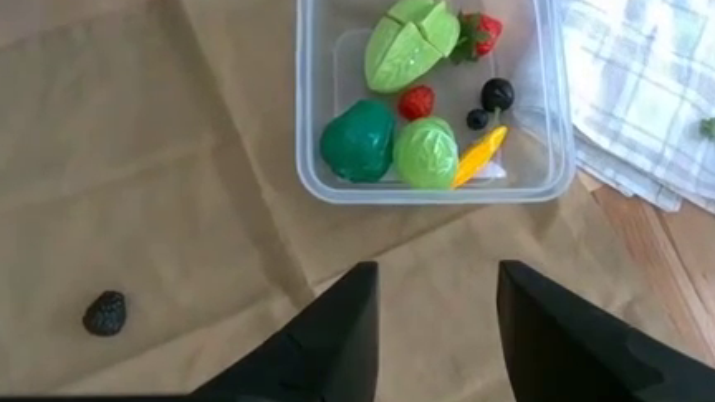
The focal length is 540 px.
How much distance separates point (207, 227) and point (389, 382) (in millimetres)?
159

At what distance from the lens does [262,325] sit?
0.356 meters

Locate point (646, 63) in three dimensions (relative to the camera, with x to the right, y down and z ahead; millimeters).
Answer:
(223, -106, 397)

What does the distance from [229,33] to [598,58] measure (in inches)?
10.84

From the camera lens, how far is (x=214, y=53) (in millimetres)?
388

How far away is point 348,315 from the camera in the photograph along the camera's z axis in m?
0.080

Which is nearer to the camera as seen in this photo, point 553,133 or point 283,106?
point 553,133

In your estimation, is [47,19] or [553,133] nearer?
[553,133]

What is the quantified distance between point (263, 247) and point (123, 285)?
0.091 meters

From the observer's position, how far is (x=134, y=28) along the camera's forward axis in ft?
1.267

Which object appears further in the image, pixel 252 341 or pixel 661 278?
pixel 661 278

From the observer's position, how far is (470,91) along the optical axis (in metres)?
0.393

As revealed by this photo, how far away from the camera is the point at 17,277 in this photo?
34.8 cm

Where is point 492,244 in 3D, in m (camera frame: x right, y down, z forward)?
(0.097, 0.031, 0.380)

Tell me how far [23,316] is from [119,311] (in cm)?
5.7

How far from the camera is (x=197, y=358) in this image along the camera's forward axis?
0.349 metres

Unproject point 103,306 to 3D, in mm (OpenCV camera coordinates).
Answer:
(-156, 65, 341)

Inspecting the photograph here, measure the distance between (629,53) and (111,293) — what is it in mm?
405

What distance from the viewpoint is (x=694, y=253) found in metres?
0.396

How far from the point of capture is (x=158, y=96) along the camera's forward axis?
0.378 meters

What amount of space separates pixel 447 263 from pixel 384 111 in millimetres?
115
